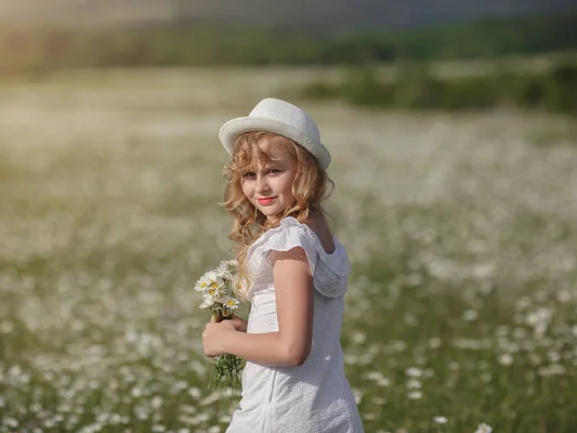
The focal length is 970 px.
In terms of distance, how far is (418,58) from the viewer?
28.1 metres

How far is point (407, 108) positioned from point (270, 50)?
565 cm

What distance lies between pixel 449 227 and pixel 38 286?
5290 mm

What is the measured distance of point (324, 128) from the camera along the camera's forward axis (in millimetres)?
24498

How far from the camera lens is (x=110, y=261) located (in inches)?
444

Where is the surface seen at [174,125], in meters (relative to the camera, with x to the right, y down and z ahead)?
(-3.07, -2.47, 26.13)

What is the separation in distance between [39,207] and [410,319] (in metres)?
8.25

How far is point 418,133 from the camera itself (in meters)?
22.7

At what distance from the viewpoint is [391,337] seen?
8.02 metres

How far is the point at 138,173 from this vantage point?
18075 millimetres

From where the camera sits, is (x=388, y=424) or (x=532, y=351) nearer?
(x=388, y=424)

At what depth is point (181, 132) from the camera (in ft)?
82.0

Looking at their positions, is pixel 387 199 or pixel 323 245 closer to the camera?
pixel 323 245

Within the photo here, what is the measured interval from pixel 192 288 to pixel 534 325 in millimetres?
3678

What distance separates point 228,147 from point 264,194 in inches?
10.4

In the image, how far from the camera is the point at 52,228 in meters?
13.3

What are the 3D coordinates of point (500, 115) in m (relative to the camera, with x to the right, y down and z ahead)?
(5.50, -2.62, 25.18)

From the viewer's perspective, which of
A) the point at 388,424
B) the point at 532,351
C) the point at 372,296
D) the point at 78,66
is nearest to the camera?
the point at 388,424

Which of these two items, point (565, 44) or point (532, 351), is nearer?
point (532, 351)

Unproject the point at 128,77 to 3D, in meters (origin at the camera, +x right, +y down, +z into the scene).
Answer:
(-4.89, -4.25, 29.53)

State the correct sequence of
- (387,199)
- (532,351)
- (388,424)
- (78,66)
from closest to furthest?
(388,424), (532,351), (387,199), (78,66)

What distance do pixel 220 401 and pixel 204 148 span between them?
1605cm

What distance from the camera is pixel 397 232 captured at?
485 inches
